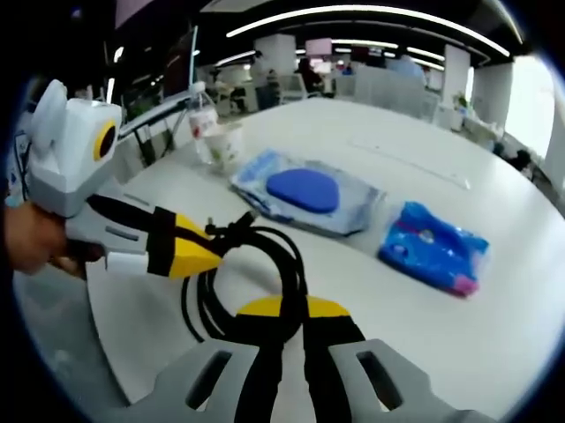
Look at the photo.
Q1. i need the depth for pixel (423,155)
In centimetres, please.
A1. About 35.7 centimetres

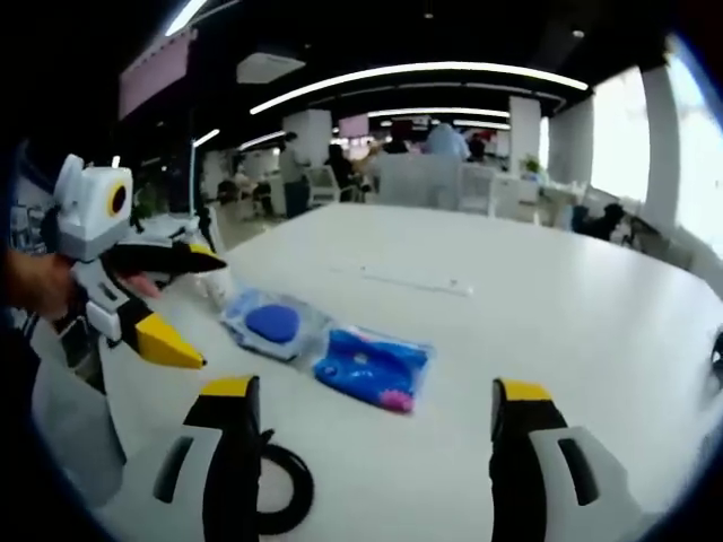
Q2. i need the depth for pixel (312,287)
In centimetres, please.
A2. About 47.8 centimetres

